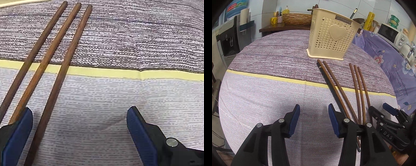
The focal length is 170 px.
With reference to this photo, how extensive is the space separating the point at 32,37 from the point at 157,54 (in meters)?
0.149

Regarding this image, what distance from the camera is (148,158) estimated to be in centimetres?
8.1

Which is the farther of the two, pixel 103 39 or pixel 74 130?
pixel 103 39

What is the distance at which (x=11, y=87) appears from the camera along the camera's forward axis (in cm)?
13.4

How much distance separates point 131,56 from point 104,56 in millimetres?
30

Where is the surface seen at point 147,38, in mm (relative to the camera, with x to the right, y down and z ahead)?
(58, -54, 197)

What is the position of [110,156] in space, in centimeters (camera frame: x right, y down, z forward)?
(0.8, 5.5, 11.6)

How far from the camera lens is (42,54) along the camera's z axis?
0.542 ft

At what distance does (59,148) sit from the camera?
0.115m

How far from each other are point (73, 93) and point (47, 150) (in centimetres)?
5.5

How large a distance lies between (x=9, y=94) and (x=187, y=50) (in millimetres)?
206

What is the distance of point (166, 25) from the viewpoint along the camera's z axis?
0.710ft

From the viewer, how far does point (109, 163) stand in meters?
0.112

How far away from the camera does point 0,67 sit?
0.150 meters

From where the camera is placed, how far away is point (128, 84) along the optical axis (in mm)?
156

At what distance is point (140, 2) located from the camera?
0.253m

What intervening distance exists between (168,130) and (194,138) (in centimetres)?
2.9

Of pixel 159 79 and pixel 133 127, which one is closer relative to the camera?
pixel 133 127

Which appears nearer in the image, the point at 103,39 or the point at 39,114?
the point at 39,114

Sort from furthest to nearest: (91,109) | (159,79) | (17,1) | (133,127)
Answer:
(17,1) > (159,79) > (91,109) > (133,127)

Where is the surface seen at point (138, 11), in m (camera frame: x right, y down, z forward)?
(0.058, -0.106, 0.233)

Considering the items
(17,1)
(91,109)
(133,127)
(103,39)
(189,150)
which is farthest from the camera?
(17,1)

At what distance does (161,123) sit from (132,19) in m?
0.148
